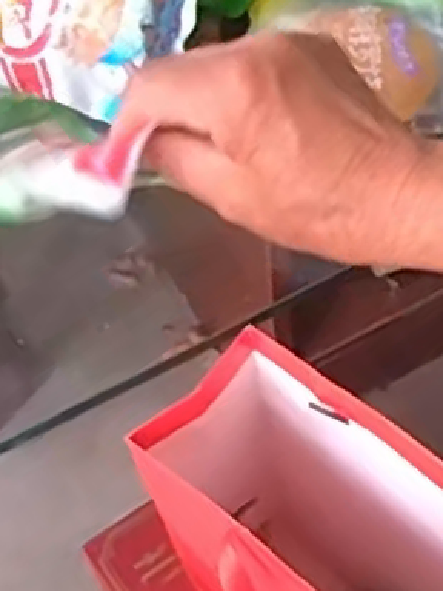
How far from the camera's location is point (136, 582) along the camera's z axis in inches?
25.46

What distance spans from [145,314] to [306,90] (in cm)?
64.8

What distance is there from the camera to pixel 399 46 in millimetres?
500

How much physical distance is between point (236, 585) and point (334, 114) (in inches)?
7.52

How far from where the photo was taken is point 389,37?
50.3 centimetres

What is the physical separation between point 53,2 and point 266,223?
178mm

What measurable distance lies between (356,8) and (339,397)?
206mm

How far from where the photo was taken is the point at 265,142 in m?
0.353

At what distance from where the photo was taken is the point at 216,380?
44.6 centimetres

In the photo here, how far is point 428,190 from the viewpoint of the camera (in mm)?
339

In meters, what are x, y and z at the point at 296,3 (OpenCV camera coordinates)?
(0.040, -0.153, 0.532)

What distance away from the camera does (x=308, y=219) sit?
0.357 meters

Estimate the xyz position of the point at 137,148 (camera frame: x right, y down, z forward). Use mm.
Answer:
(-31, -55, 378)

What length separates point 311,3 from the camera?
53.2 cm

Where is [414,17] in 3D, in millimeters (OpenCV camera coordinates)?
(101, -144, 524)

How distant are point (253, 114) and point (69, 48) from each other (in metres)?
0.159

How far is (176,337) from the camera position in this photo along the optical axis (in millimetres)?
988
